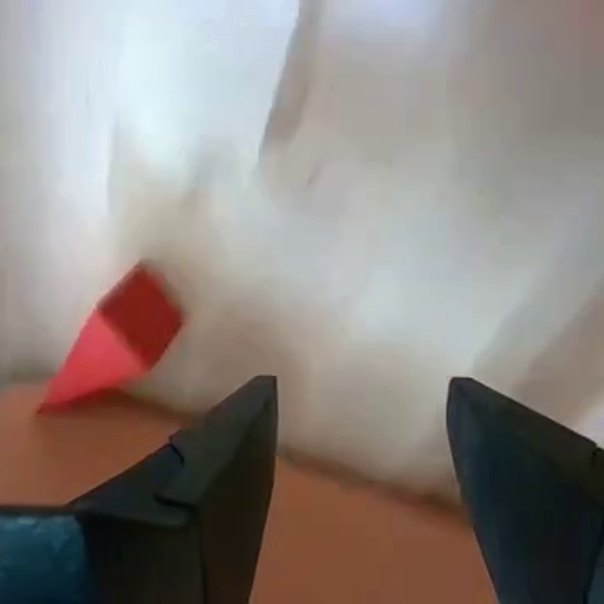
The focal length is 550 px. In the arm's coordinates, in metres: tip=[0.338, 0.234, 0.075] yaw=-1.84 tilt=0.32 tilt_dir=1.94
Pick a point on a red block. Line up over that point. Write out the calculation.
Red block: at (116, 339)
Where the gripper would land: (406, 262)
Error right in the image: about -0.080 m
Error up in the image: about -0.018 m
Image right, in the arm's axes = (cos(yaw), sin(yaw)) = (cos(-1.84), sin(-1.84)) = (-0.266, -0.964)
Image up, in the arm's axes = (-sin(yaw), cos(yaw)) = (0.964, -0.266)
Move = error right * image right + error up * image up = -0.080 * (-0.266, -0.964) + (-0.018) * (0.964, -0.266) = (0.004, 0.082) m
Target = tip + move = (0.338, 0.234) + (0.004, 0.082) = (0.342, 0.316) m
Length of the move = sqrt(0.004^2 + 0.082^2) = 0.082 m
Lined up already (within 0.02 m)? 0.082 >= 0.02, so no
